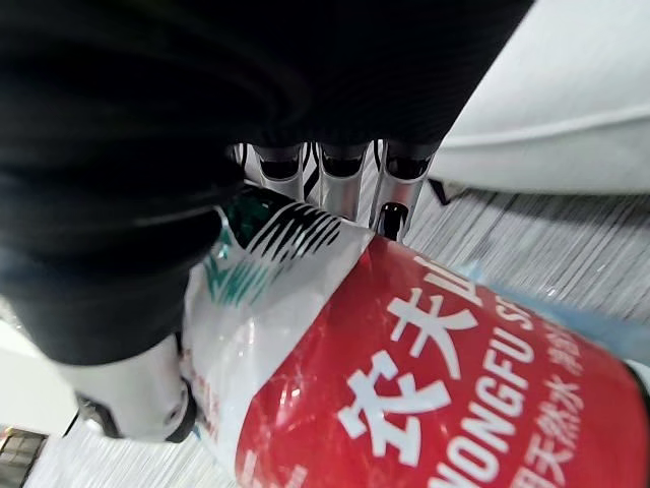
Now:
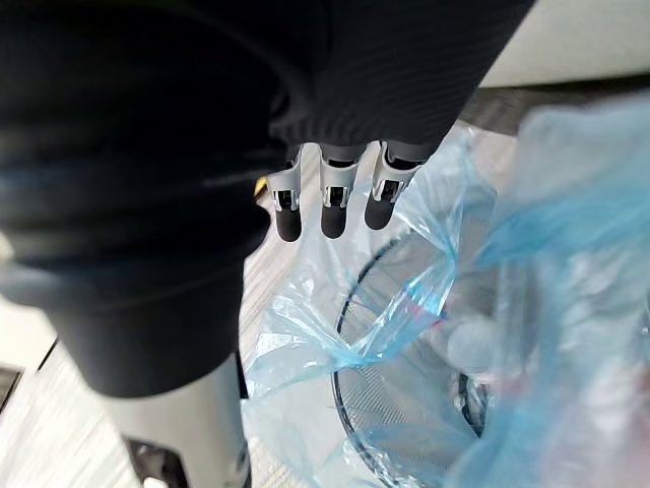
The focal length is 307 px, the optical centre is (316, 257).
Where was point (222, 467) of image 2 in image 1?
on the gripper
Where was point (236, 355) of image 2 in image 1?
on the gripper
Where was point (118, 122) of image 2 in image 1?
on the gripper
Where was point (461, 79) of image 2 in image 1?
on the gripper
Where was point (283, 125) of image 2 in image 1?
on the gripper
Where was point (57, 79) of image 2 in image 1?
on the gripper
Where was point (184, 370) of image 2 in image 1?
on the gripper
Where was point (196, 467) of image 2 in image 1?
on the gripper
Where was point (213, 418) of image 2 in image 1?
on the gripper
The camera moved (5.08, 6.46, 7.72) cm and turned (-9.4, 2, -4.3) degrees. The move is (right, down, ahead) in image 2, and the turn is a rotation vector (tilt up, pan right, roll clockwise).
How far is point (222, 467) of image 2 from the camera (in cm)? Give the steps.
In image 1: it moves with the camera, so can't triangulate
Depth ~ 7.1 cm
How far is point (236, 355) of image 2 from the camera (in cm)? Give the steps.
In image 1: it moves with the camera, so can't triangulate
Depth ~ 7.1 cm
